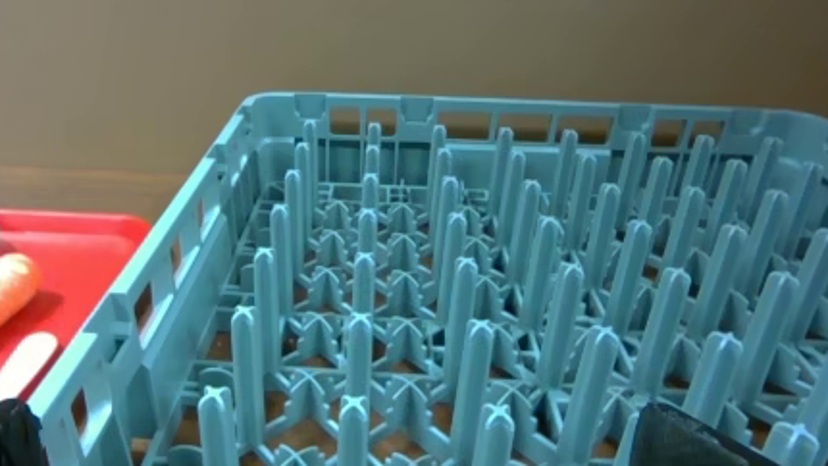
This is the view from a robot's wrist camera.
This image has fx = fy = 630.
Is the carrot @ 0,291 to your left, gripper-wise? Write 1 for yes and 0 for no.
1
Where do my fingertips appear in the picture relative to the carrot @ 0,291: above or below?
In the picture, the fingertips are below the carrot @ 0,291.
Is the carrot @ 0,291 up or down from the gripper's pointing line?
Shift down.
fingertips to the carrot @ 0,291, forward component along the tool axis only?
Around 10.5 inches to go.
